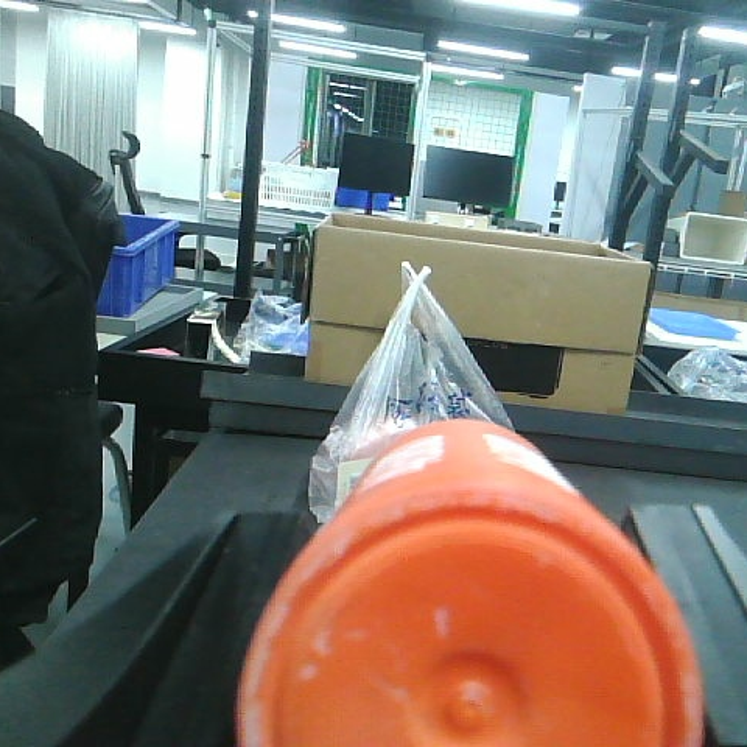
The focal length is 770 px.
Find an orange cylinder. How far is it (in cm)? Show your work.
Location: (472, 621)
Edges: (279, 582), (662, 582)
Size in pixels = 662 - 279 = 383 px
True size: about 3.8 cm
Depth = focal length * true size / size in pixels = 770 * 3.8 / 383 = 7.6 cm
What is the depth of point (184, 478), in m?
0.875
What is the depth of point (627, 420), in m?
1.049
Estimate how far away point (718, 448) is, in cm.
106.6
